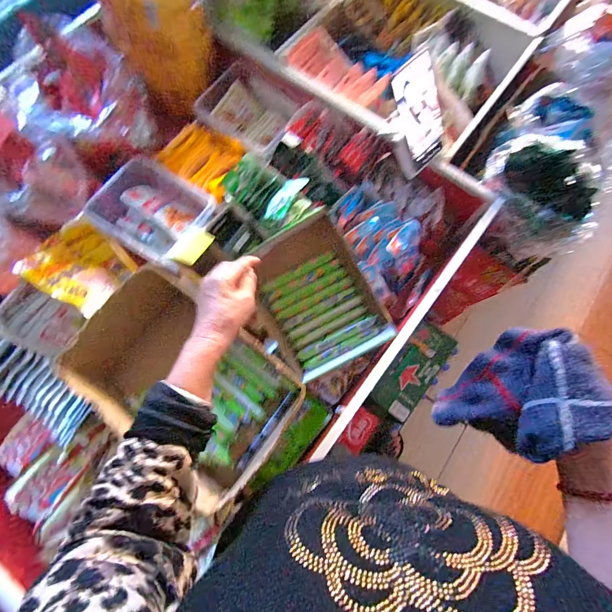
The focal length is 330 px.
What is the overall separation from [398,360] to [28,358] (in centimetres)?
77.7

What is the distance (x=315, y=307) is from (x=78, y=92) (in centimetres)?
60.4

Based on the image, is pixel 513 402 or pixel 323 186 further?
pixel 323 186

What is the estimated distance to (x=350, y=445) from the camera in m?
0.841

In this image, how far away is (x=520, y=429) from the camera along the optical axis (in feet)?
1.017

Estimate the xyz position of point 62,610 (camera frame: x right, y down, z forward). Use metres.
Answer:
(-0.146, 0.182, 0.197)

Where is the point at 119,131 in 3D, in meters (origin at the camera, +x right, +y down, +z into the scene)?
(-0.360, -0.337, 0.634)

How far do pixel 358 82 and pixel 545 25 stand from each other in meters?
0.489

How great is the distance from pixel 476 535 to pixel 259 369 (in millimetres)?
399

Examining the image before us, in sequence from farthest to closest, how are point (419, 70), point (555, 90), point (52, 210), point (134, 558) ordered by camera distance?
point (555, 90) > point (52, 210) > point (419, 70) > point (134, 558)

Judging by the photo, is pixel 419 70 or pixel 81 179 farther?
pixel 81 179

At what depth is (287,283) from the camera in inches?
22.80

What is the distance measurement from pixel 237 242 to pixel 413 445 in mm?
1054

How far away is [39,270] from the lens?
21.19 inches

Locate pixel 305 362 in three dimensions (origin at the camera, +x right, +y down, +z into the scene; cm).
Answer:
(0.0, 10.2, 59.7)

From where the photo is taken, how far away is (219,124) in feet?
2.413

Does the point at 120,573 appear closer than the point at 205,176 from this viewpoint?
Yes

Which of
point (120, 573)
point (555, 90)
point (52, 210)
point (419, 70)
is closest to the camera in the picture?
point (120, 573)

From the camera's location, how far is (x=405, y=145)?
579 millimetres

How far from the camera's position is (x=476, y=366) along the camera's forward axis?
36.8 cm

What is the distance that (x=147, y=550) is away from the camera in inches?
10.11

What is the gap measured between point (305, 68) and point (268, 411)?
72.9cm

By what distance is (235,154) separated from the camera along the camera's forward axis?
68.5 centimetres
